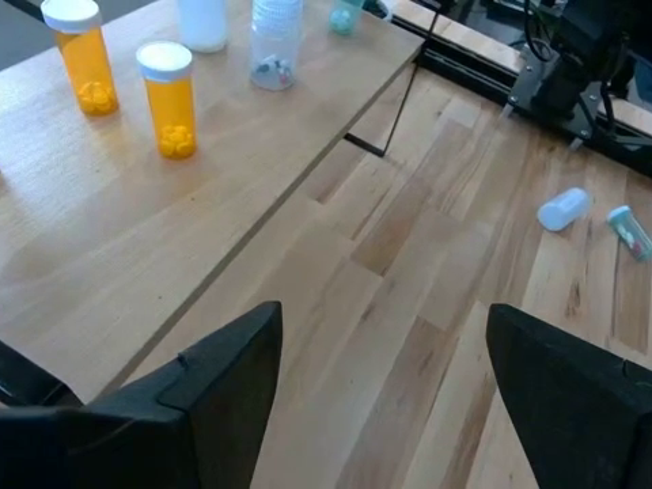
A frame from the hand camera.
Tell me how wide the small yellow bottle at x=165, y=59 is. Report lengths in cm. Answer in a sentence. To fit around the small yellow bottle at x=165, y=59, the fingers should spread 2.2 cm.
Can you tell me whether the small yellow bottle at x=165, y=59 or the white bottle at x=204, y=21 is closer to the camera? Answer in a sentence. The small yellow bottle at x=165, y=59 and the white bottle at x=204, y=21 differ in depth, and the closer of them is the small yellow bottle.
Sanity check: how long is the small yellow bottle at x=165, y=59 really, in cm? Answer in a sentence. Measured along its longest side, the small yellow bottle at x=165, y=59 is about 6.3 cm.
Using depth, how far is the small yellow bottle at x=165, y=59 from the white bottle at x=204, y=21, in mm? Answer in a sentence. Measured in 3D, the distance from the small yellow bottle at x=165, y=59 to the white bottle at x=204, y=21 is 120 mm.
